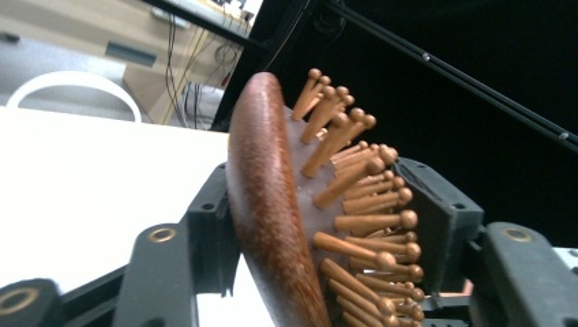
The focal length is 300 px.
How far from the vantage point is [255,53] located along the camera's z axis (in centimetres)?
138.5

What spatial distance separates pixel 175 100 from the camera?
1619mm

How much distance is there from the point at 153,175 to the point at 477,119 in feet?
3.52

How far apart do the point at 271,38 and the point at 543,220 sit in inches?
49.61

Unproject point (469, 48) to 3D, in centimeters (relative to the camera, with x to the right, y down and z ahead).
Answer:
(63.8, -41.0, 104.1)

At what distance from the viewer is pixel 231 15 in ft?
4.86

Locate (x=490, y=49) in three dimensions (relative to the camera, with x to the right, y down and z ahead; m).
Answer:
(0.686, -0.391, 1.004)

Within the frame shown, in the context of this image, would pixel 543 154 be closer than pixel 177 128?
No

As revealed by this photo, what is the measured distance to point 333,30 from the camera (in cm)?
140.1

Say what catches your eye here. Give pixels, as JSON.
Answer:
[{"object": "pins", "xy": [368, 205]}]

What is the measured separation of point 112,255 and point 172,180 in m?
0.15

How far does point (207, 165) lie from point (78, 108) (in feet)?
4.33

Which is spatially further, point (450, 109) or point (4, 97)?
point (4, 97)

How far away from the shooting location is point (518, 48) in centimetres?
95.9

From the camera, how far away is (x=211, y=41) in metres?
1.52

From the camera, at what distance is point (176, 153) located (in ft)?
1.53

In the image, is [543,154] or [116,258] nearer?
[116,258]

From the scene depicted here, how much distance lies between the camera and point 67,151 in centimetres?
34.7
